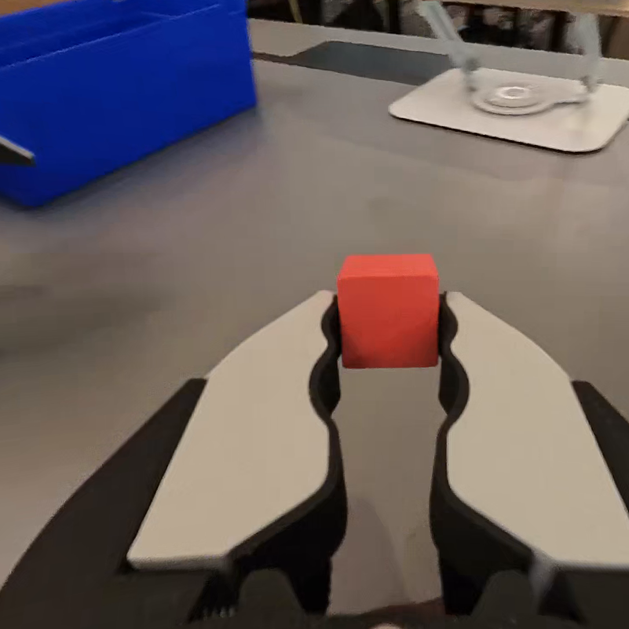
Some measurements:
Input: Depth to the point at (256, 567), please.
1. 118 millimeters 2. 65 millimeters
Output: 2.
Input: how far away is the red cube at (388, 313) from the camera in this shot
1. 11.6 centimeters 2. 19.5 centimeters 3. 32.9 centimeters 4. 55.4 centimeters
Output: 1.
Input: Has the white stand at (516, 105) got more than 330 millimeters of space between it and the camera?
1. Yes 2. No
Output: 1.
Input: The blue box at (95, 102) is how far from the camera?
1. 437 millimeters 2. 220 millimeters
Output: 1.
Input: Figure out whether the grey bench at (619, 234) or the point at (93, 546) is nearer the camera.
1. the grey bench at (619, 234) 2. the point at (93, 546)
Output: 2.
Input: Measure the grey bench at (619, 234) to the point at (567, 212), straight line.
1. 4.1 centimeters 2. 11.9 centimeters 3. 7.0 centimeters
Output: 1.
